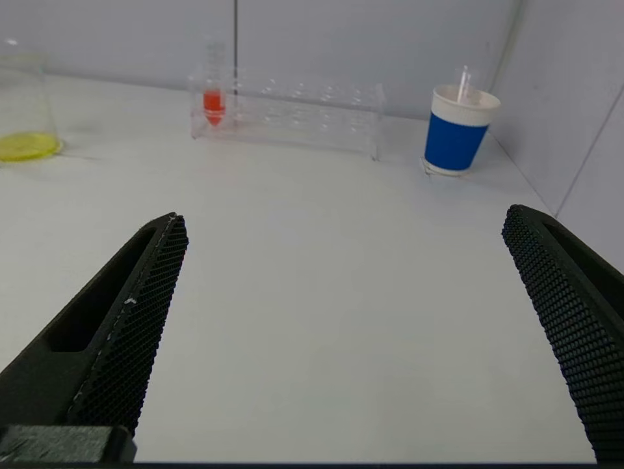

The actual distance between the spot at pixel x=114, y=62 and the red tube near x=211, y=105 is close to 27.3 centimeters.
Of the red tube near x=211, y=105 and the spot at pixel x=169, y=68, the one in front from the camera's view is the red tube near x=211, y=105.
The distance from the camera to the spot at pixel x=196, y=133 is 54.1 centimeters.
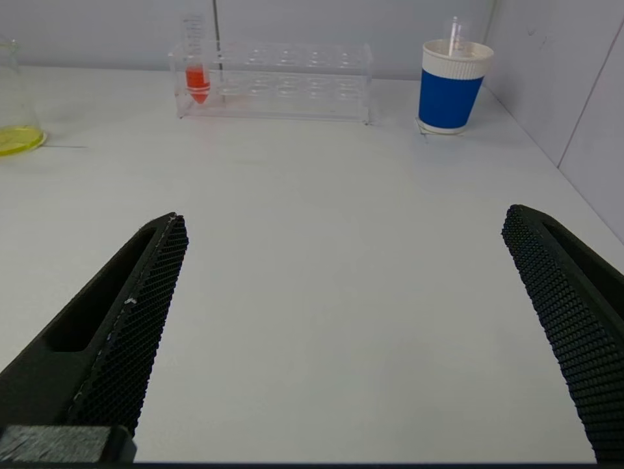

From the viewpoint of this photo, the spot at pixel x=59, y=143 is 46.1 centimeters away.
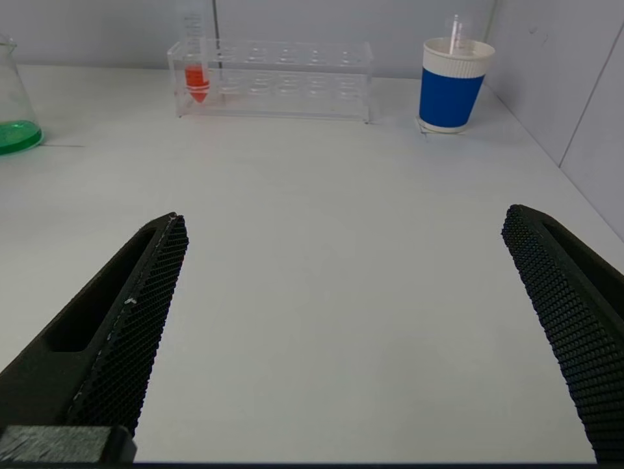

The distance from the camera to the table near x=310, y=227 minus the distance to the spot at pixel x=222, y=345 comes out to 9.5 centimeters.
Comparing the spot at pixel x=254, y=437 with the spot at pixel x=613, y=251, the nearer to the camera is the spot at pixel x=254, y=437.
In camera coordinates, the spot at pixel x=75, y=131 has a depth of 48.1 centimeters.
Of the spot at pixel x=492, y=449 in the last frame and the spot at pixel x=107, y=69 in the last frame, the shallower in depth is the spot at pixel x=492, y=449 in the last frame.
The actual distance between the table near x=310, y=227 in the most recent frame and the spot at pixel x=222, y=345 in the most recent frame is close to 13.1 centimeters.
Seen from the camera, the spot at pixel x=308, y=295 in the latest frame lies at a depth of 29.1 centimeters.
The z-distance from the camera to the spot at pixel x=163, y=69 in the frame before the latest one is 67.9 centimeters.
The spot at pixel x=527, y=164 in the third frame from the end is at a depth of 54.5 centimeters.
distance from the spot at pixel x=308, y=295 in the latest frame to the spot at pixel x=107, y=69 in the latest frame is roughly 56.1 centimeters
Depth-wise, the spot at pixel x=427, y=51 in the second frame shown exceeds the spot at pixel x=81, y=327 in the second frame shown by 37.8 centimeters.
